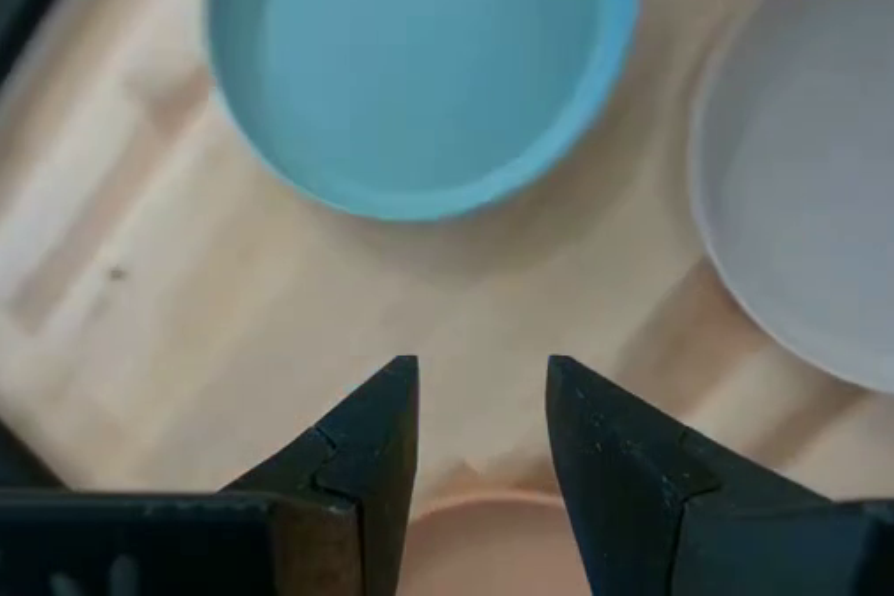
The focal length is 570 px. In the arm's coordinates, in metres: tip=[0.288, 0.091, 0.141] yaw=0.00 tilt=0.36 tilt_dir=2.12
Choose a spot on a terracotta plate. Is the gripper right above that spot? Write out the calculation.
Terracotta plate: at (488, 534)
Going straight down, the gripper lands at: (527, 309)
Offset right in the picture: about -0.017 m
Offset up in the picture: about -0.108 m
Picture right, in the arm's axes = (cos(yaw), sin(yaw)) = (cos(0.00), sin(0.00)) = (1.000, 0.000)
Picture up, in the arm's axes = (-sin(yaw), cos(yaw)) = (0.000, 1.000)
Move = offset right * picture right + offset up * picture up = -0.017 * (1.000, 0.000) + (-0.108) * (0.000, 1.000) = (-0.017, -0.108) m
Goal = tip + move = (0.288, 0.091) + (-0.017, -0.108) = (0.271, -0.017) m
Length of the move = sqrt((-0.017)^2 + (-0.108)^2) = 0.109 m
Lined up (within 0.02 m)? 0.109 >= 0.02, so no
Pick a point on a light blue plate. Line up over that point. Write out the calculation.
Light blue plate: at (419, 66)
Going straight down, the gripper lands at: (527, 309)
Offset right in the picture: about -0.048 m
Offset up in the picture: about 0.109 m
Picture right, in the arm's axes = (cos(yaw), sin(yaw)) = (cos(0.00), sin(0.00)) = (1.000, 0.000)
Picture up, in the arm's axes = (-sin(yaw), cos(yaw)) = (0.000, 1.000)
Move = offset right * picture right + offset up * picture up = -0.048 * (1.000, 0.000) + 0.109 * (0.000, 1.000) = (-0.048, 0.109) m
Goal = tip + move = (0.288, 0.091) + (-0.048, 0.109) = (0.240, 0.200) m
Length of the move = sqrt((-0.048)^2 + 0.109^2) = 0.119 m
Lined up before moving (within 0.02 m)? 0.119 >= 0.02, so no
